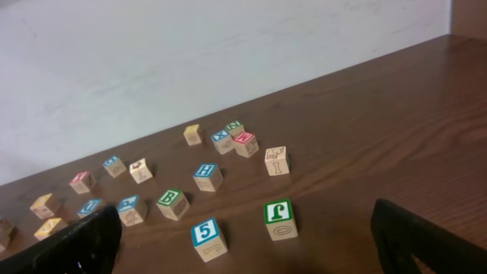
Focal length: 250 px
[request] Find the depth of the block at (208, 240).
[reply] 266 millimeters.
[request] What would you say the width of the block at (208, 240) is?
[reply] 32 millimeters.
